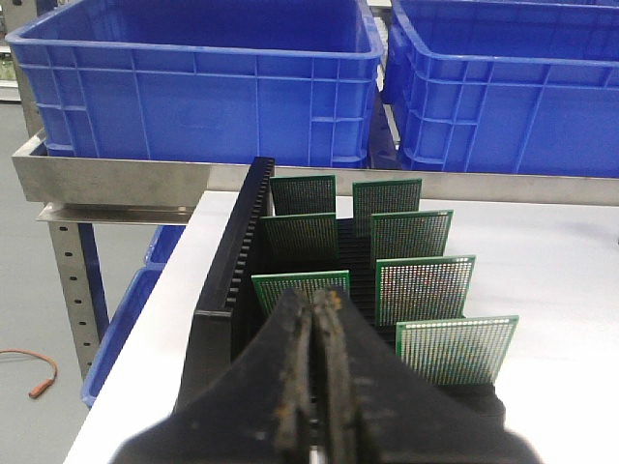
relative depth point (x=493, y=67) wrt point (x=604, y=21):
-26.4cm
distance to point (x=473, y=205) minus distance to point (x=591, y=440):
30.6cm
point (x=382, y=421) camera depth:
6.3cm
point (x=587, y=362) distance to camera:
36.2cm
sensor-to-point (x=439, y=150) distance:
60.0cm
